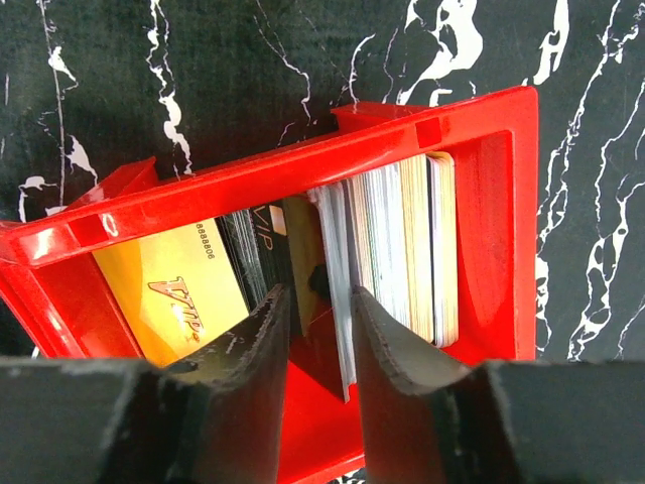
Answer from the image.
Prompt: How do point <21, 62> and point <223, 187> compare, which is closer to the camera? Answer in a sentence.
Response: Point <223, 187> is nearer the lens.

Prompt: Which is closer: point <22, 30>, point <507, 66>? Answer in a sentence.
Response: Point <22, 30> is the nearer one.

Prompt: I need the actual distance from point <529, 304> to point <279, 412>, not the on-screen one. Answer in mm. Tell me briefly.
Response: roughly 92 mm

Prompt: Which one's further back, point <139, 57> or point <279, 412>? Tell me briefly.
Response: Farther: point <139, 57>

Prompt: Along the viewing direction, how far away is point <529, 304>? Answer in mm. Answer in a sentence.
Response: The depth is 137 mm.

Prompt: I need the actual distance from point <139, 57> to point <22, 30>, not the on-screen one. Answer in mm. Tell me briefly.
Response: Estimated: 38 mm.

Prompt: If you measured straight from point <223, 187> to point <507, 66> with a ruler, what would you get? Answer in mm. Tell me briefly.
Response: 161 mm or so.

